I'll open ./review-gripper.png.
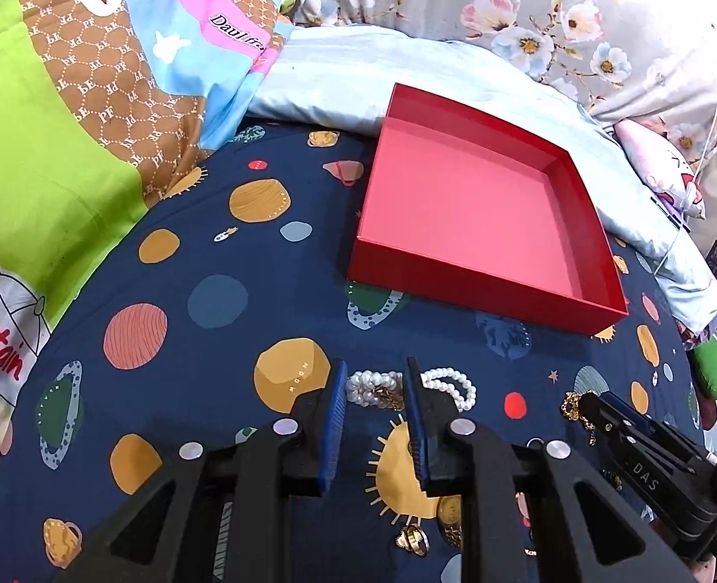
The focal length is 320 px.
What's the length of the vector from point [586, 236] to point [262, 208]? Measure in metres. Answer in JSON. {"answer_m": 0.323}
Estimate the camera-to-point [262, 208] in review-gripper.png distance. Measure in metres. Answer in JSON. {"answer_m": 0.251}
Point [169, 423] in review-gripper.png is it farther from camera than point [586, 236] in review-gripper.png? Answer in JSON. {"answer": false}
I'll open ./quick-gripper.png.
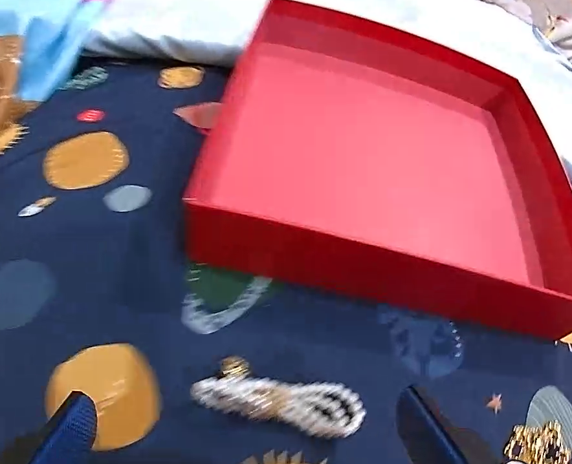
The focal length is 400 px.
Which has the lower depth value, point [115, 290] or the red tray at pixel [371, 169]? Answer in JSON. {"answer": "point [115, 290]"}
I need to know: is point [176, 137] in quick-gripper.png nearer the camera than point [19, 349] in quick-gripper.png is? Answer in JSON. {"answer": false}
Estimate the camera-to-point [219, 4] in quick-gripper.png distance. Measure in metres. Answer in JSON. {"answer_m": 0.392}
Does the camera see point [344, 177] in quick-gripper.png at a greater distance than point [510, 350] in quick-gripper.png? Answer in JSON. {"answer": true}
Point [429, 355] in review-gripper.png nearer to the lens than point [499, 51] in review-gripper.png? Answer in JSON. {"answer": true}
